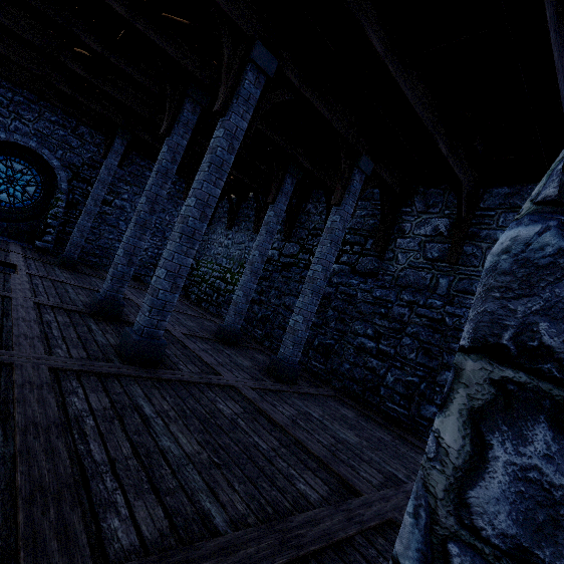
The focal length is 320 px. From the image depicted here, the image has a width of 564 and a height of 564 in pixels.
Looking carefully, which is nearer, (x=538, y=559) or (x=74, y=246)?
(x=538, y=559)

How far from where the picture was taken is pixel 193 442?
335cm

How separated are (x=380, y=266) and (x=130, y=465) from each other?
787 cm

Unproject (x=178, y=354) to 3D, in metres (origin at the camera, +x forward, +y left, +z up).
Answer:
(6.14, 1.96, -1.37)

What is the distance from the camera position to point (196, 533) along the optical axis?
2.24 meters

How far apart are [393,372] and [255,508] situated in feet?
17.9

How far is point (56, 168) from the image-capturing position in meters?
12.7

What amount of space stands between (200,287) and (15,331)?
1160 cm

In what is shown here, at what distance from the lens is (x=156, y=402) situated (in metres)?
3.89

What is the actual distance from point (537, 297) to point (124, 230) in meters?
16.2

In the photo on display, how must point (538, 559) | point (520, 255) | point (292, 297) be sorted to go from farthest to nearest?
point (292, 297) → point (520, 255) → point (538, 559)

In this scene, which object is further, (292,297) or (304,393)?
(292,297)

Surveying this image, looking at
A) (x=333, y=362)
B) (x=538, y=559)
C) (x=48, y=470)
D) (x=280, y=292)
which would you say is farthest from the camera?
(x=280, y=292)

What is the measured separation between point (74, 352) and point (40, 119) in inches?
487

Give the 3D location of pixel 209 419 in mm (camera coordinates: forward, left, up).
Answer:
(3968, 880, -1667)

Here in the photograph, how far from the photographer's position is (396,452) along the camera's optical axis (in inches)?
211

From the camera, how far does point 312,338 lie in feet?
30.8

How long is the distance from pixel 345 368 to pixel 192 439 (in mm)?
5508

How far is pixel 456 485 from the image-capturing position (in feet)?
3.62

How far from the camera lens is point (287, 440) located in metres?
4.23

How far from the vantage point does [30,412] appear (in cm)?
278

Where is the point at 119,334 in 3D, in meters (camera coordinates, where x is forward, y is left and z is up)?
(6.02, 3.00, -0.97)
